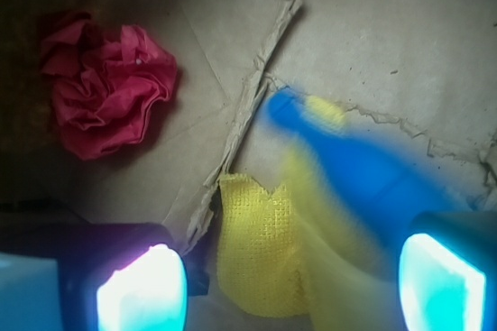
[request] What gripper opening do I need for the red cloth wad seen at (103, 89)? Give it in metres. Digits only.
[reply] 0.052
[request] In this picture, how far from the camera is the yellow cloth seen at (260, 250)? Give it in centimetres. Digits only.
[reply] 12.1
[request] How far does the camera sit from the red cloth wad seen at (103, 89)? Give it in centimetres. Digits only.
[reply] 12.4
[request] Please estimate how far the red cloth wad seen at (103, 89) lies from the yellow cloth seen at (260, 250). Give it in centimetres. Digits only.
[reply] 9.4
